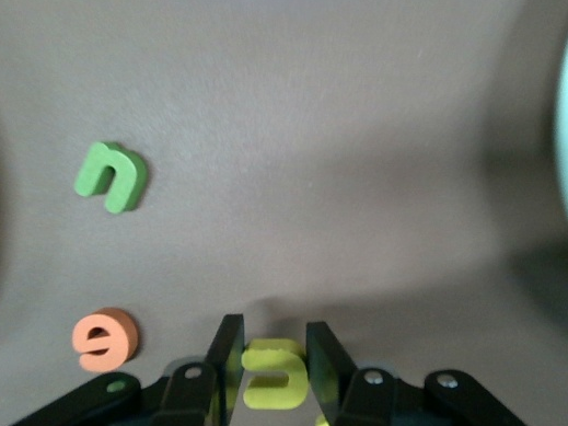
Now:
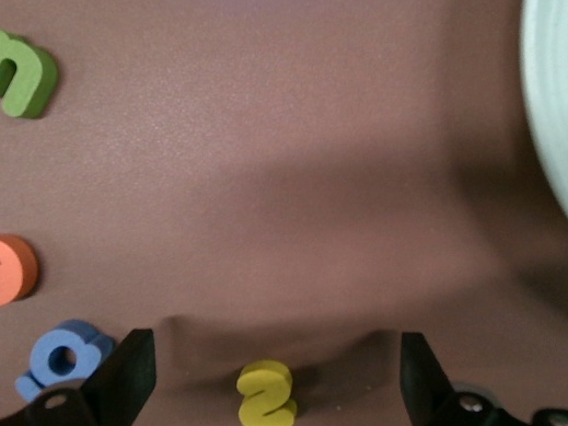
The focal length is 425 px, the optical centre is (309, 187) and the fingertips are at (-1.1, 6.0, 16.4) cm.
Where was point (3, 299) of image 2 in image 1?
[115, 363]
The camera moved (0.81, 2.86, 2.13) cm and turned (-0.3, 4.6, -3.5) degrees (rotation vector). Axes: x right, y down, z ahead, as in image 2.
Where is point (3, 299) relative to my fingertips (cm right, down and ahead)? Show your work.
In image 1: (115, 363)
Lens distortion: small
Without the rotation = (115, 363) rotated by (0.3, -4.6, 3.5) degrees = (62, 354)
Disparity in x = 62 - 3 = 59 px
Pixels from centre = 62 - 309 = -247 px
Depth = (focal length × move right - pixels from centre × move ahead) / disparity = (425 × 0.81 - (-247) × 2.13) / 59 = (344.25 - (-526.11)) / 59 = 870.36 / 59 = 14.8 cm
Right of the camera = (x - centre x) × depth / focal length = (3 - 309) × 14.8 / 425 = -10.7 cm
Down from the camera = (y - centre y) × depth / focal length = (299 - 187) × 14.8 / 425 = 3.9 cm
From the fingertips = (right, down, depth) - fingertips = (-10.7, 3.9, 14.8) - (-1.1, 6.0, 16.4) = (-9.6, -2.1, -1.6) cm
Between the fingers? no
